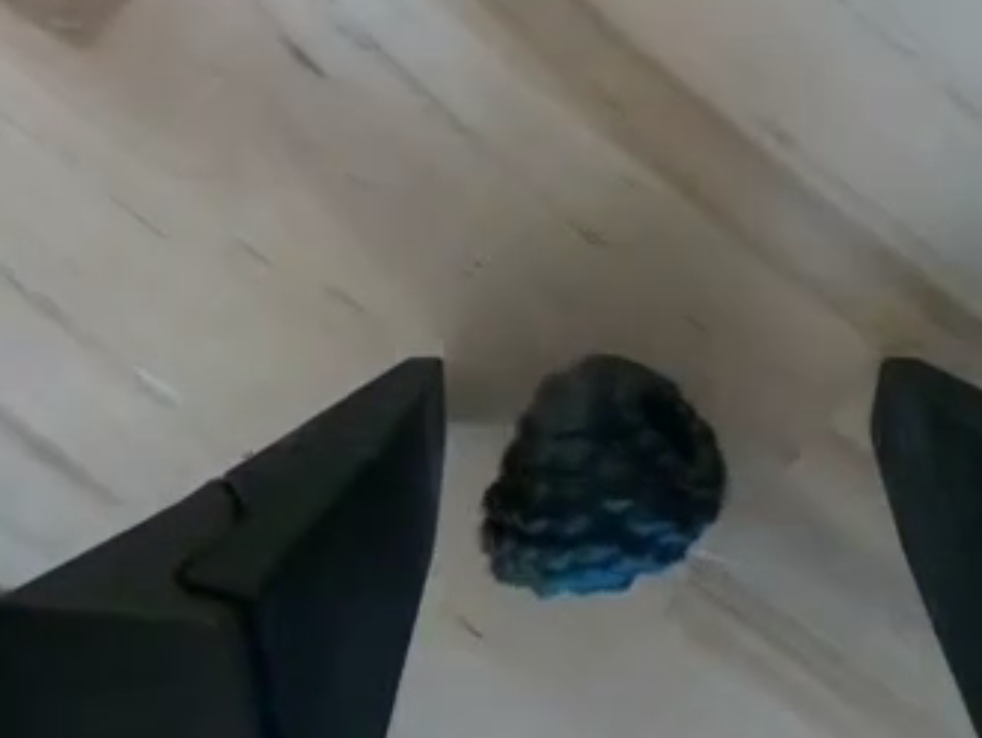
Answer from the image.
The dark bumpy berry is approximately 22 millimeters in width.
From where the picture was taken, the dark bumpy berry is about 93 millimeters away.
